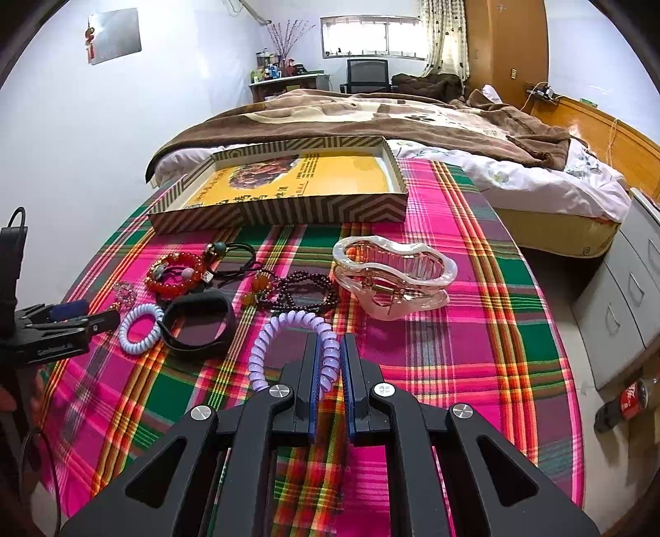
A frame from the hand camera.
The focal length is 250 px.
Question: Can you tell how far point [302, 70] is from the camera? No need to be exact. Use a full sentence.
Answer: From the look of it, point [302, 70] is 203 cm from the camera.

Question: Depth-wise, point [234, 480] or point [530, 364]: which comes first? Use a full sentence.
Answer: Weighing point [234, 480] against point [530, 364] for camera distance, the nearer is point [234, 480].

Question: What's the straight distance from point [234, 480] over to point [325, 410]? No need to be exact. Use a full sentence.
Answer: Measured point to point, point [234, 480] and point [325, 410] are 10 cm apart.

Question: How far is point [368, 191] from where the picture was taken? No need to be exact. Use a full sentence.
Answer: Looking through the camera, point [368, 191] is about 31 cm away.

Question: Estimate the depth separation of point [381, 321] relative to point [325, 410]. No need to be exact. Use a full sentence.
Answer: Along the optical axis, point [381, 321] is offset behind point [325, 410] by 4 cm.

Question: Tell me if point [302, 158] is beyond 30 cm from the camera.
Answer: Yes.

